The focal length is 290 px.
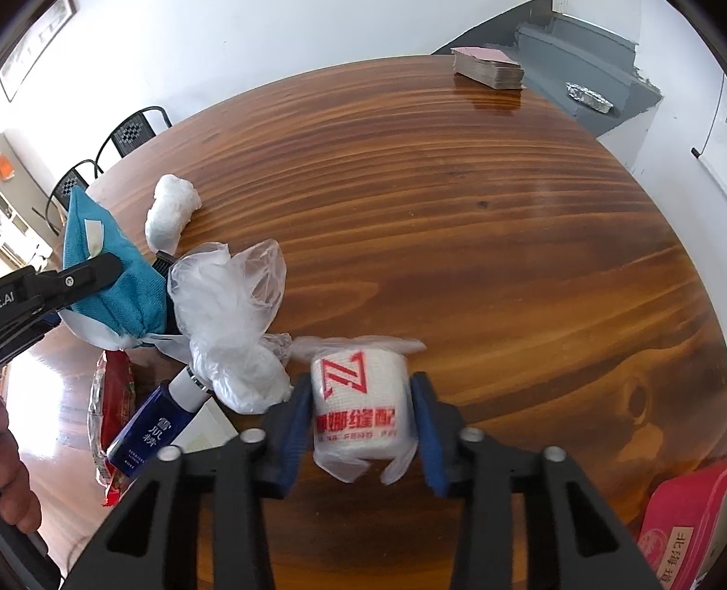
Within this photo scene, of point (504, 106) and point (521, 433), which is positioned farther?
point (504, 106)

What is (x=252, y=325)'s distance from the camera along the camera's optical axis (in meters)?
0.118

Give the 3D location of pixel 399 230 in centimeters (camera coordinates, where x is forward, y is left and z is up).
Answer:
(17.5, -2.2, 4.0)

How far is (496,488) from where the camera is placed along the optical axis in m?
0.051

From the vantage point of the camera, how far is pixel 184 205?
199 mm

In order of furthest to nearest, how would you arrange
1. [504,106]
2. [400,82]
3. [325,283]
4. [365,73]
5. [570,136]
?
[365,73]
[400,82]
[504,106]
[570,136]
[325,283]

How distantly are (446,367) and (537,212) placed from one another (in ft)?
0.425

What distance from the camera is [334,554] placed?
0.090 m

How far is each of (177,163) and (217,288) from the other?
0.323m

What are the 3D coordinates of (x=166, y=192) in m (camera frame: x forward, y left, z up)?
(0.190, 0.164, 0.088)

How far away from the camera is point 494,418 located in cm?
11.3

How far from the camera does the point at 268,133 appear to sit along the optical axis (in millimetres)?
287

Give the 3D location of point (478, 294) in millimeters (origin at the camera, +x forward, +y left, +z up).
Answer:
(145, -61, 1)

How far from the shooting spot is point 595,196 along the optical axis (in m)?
0.172

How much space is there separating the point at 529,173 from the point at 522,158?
0.91 inches

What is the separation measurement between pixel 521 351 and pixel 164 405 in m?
0.181

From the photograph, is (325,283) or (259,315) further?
(325,283)

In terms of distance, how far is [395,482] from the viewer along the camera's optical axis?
105 millimetres

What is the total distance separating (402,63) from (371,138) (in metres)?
0.296

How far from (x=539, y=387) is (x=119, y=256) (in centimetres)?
24.1

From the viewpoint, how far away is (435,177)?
0.198 meters

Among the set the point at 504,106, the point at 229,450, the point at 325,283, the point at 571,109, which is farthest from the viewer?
the point at 571,109

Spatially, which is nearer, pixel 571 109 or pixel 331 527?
pixel 331 527
